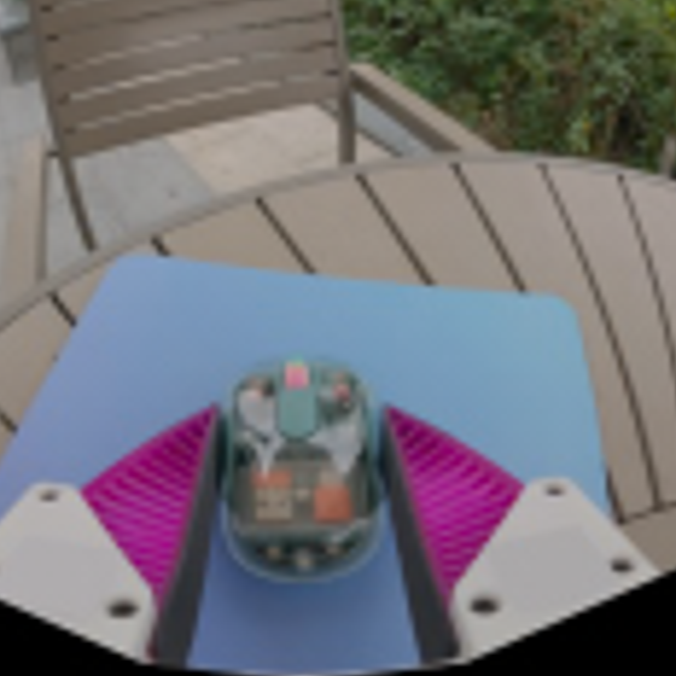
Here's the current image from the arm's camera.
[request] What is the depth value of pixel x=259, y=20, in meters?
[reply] 0.641
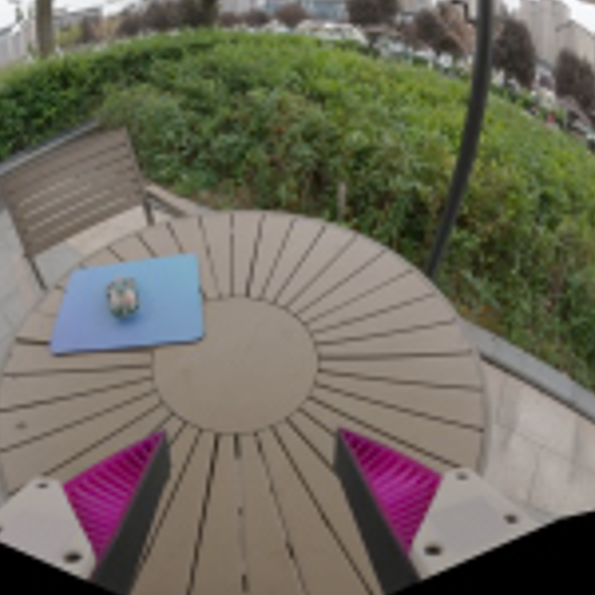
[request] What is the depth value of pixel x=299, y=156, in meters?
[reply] 1.941
